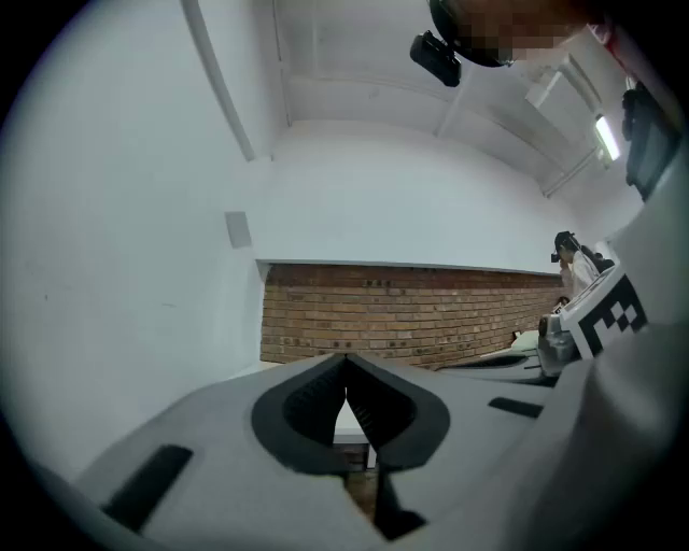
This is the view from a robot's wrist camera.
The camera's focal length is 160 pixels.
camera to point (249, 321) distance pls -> about 88.0 cm
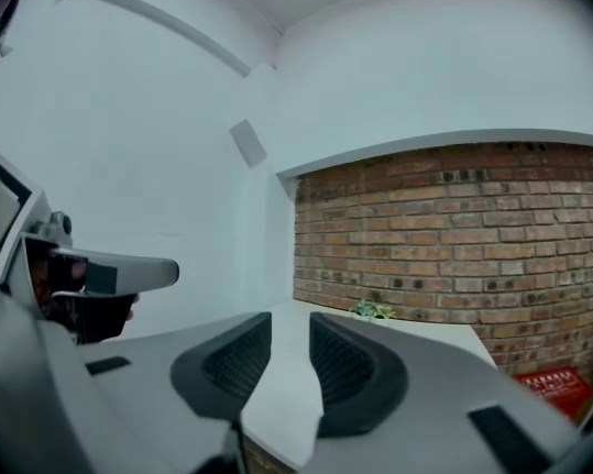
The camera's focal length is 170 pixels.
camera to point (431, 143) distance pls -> about 47.0 cm
